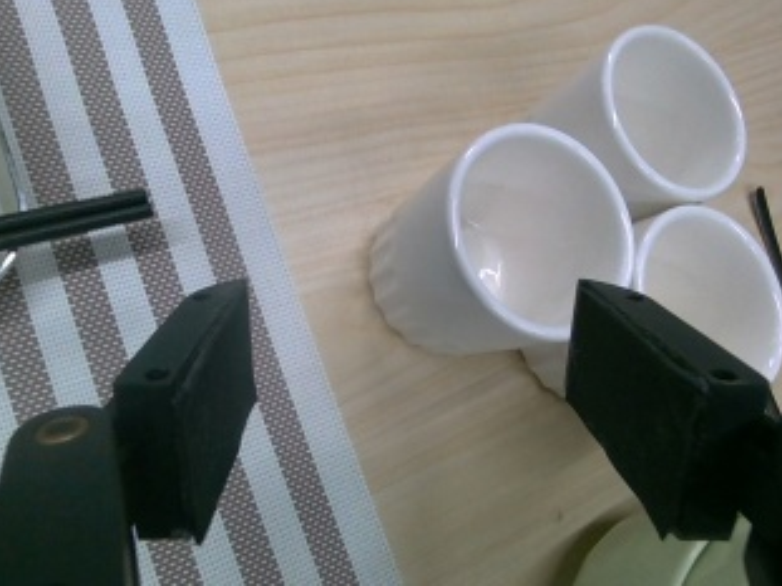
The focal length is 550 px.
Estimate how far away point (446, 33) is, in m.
0.243
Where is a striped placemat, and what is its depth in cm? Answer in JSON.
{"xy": [104, 79], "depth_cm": 18.8}
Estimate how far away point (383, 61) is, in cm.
22.9
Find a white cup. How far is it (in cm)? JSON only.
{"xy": [647, 106], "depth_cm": 21.1}
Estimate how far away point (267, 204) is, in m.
0.199
